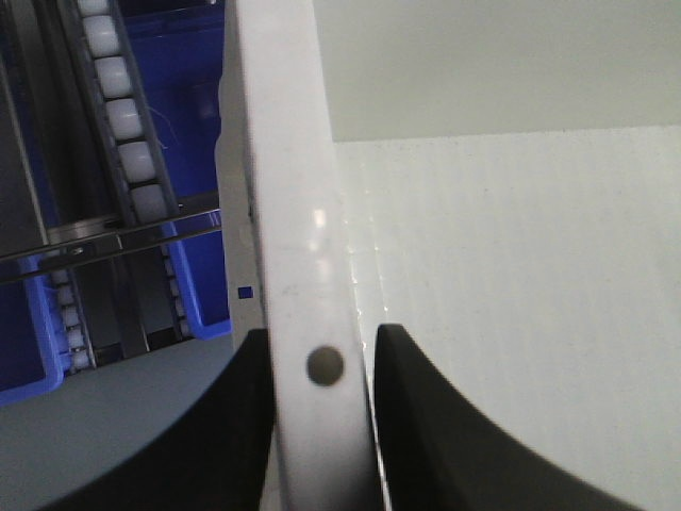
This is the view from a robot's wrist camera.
(1) between the surface at 382,121 and the surface at 488,441 which is further from camera
Solution: The surface at 382,121
(2) Is the surface at 595,386 less than 15 cm away from where the picture was taken? Write 1 for yes and 0 for no.
Solution: 0
(3) From where this photo was taken, how far away is the surface at 664,170? Measure in cm.
Solution: 37.4 cm
(4) Relative to the camera, is the surface at 262,350 nearer than the surface at 443,134? Write 1 for yes and 0 for no.
Solution: 1
(5) Depth estimate for the surface at 292,267, please. Measure in cm.
Solution: 9.4 cm
